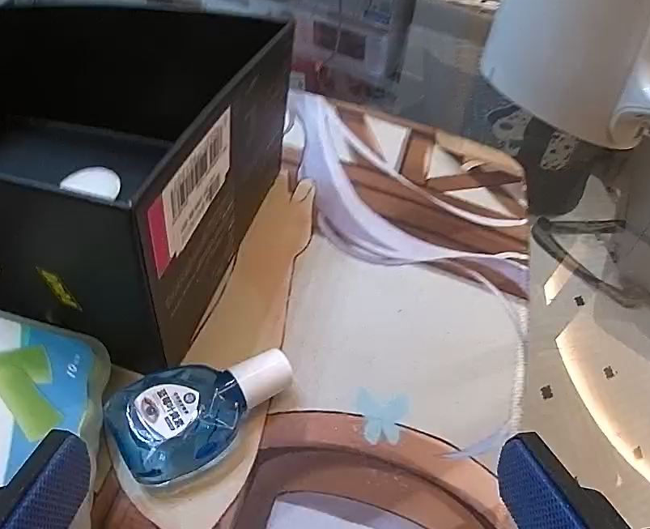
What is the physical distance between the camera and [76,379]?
0.12 metres

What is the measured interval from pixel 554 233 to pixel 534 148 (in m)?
0.09

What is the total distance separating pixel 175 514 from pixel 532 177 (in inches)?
10.27

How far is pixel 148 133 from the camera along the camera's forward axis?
0.743ft

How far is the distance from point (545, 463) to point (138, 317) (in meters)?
0.11

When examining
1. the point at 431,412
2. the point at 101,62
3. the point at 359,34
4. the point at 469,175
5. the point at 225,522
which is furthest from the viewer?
the point at 359,34

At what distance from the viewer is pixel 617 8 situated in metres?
0.24

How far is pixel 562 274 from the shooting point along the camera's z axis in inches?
8.77

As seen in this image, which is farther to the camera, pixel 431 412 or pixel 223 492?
pixel 431 412

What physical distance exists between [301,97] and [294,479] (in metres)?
0.21

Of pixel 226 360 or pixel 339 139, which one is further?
pixel 339 139

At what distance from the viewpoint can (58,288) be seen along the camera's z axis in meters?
0.13

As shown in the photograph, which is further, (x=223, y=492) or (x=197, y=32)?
(x=197, y=32)

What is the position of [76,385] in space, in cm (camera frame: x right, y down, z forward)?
(-7.0, 3.3, 12.4)

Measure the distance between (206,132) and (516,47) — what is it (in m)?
0.28

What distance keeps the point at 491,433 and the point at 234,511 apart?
0.286ft

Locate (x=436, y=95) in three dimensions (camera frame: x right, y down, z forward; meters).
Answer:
(0.080, -0.120, 0.333)

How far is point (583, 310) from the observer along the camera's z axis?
0.21 metres

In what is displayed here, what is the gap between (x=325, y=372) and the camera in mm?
161

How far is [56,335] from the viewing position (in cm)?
13.0

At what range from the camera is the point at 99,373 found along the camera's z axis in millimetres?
132

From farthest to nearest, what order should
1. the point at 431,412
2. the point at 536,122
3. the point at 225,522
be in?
1. the point at 536,122
2. the point at 431,412
3. the point at 225,522

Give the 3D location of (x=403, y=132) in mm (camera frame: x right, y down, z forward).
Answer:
(44, -73, 267)
